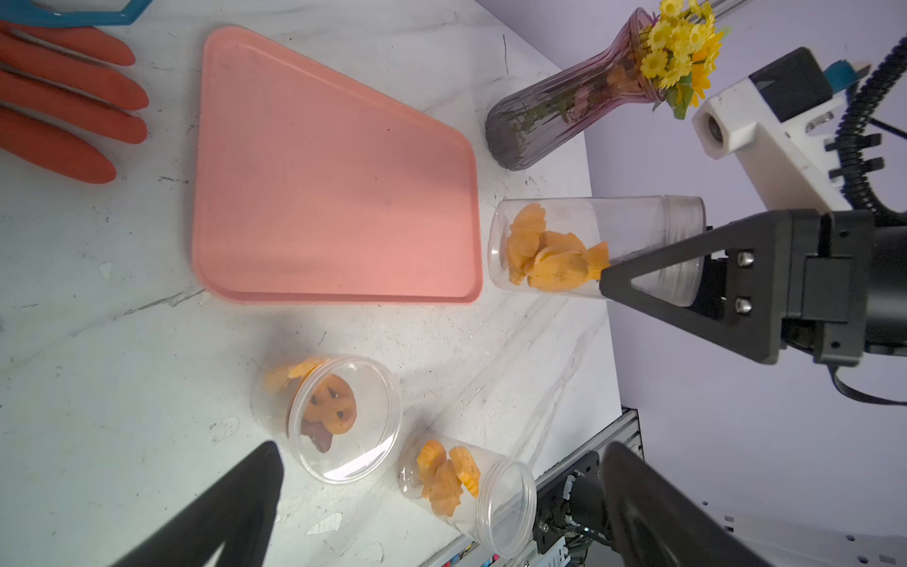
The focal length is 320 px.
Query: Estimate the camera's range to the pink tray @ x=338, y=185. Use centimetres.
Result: Approximately 32.0cm
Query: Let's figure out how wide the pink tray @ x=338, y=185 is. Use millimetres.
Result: Approximately 222mm
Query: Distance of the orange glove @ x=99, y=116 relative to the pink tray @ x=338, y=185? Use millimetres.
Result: Approximately 163mm
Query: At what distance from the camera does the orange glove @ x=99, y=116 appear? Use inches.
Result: Approximately 8.0in
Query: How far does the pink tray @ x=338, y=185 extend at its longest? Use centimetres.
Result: Approximately 31.7cm
